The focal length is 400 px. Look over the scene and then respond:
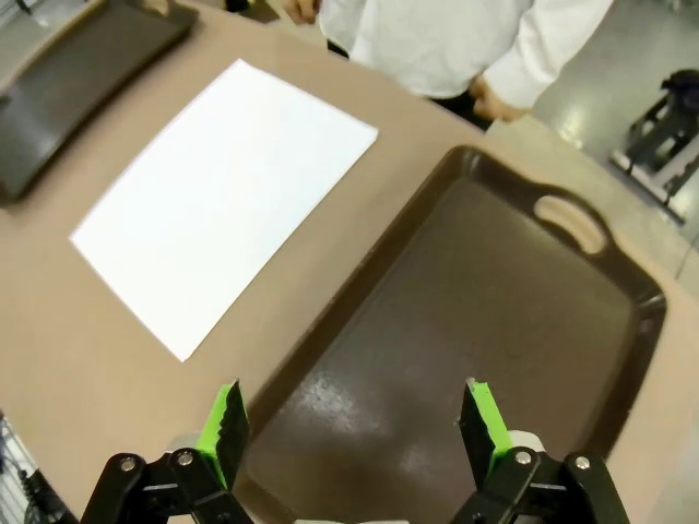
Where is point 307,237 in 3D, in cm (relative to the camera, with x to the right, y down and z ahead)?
(-4.1, -3.3, 36.5)

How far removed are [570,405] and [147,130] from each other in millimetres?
542

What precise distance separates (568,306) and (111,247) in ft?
1.525

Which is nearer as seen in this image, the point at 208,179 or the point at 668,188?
the point at 208,179

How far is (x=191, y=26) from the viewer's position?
44.5 centimetres

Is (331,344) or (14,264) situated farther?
(14,264)

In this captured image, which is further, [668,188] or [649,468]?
[668,188]

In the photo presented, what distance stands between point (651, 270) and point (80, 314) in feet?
2.037

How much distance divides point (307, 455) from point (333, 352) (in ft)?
0.298

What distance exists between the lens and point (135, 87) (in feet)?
1.425

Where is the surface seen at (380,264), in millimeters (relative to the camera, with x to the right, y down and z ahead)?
(25, -7, 340)

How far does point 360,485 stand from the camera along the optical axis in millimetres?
292

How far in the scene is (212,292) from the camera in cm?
34.9

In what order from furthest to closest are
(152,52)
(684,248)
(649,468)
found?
(684,248)
(152,52)
(649,468)

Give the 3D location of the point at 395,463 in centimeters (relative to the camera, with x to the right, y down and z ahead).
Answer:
(3.6, 15.7, 29.7)

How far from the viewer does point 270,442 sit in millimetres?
303

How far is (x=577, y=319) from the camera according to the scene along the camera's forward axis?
1.091ft

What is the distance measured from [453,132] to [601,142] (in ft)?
5.288

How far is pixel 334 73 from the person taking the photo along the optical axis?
0.430 m

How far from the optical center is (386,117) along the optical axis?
0.408m

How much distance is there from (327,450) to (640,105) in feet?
7.753

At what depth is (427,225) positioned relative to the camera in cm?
36.2

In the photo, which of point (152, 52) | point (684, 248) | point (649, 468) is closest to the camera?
point (649, 468)
